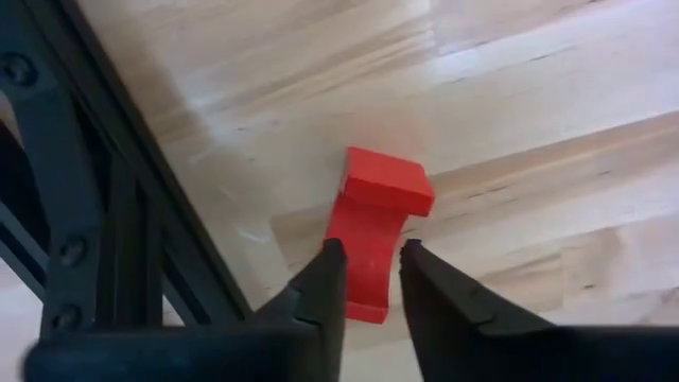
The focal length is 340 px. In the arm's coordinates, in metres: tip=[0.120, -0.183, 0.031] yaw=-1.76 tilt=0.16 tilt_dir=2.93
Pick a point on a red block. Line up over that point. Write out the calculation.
Red block: at (385, 191)
Spot straight below the gripper: (373, 245)
Error right in the image ~ 0.003 m
Error up in the image ~ 0.019 m
Image right, in the arm's axes = (cos(yaw), sin(yaw)) = (cos(-1.76), sin(-1.76)) = (-0.188, -0.982)
Image up, in the arm's axes = (-sin(yaw), cos(yaw)) = (0.982, -0.188)
Move = error right * image right + error up * image up = 0.003 * (-0.188, -0.982) + 0.019 * (0.982, -0.188) = (0.018, -0.007) m
New position = tip + move = (0.120, -0.183) + (0.018, -0.007) = (0.138, -0.190) m
Distance to move = sqrt(0.018**2 + (-0.007)**2) = 0.019 m
Lined up to begin with (within 0.02 m)? 0.019 < 0.02, so yes
